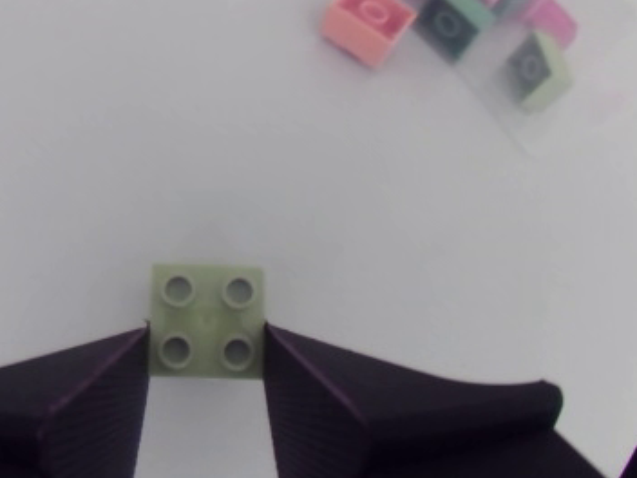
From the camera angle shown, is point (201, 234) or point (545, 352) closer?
point (201, 234)

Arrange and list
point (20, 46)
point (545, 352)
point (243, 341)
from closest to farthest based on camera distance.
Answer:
point (243, 341)
point (20, 46)
point (545, 352)

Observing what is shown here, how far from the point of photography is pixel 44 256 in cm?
11.9

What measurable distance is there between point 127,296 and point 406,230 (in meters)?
0.107

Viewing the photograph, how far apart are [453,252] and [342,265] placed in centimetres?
5.1

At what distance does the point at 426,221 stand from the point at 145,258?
4.31 inches

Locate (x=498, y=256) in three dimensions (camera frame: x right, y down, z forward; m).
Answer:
(0.082, 0.008, 0.174)

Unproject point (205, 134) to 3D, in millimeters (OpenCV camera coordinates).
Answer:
(-42, -40, 148)

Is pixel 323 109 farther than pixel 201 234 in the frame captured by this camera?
Yes

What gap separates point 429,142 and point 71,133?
0.151 metres

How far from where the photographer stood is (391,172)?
0.167 m

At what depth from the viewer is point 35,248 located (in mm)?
118

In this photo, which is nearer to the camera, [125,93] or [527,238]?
[125,93]

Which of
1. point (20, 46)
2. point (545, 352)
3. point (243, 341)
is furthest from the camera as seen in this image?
point (545, 352)

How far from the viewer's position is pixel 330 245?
15.1 centimetres

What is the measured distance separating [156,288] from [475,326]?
0.125m

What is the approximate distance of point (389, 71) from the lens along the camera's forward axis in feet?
0.601

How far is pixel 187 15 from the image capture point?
0.161 meters

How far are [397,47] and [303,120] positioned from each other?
73mm

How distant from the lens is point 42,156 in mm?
127

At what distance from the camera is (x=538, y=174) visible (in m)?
0.196

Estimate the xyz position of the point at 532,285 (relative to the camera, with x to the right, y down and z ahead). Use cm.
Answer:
(10.4, 2.2, 17.6)

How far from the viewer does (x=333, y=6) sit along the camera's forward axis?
0.156m
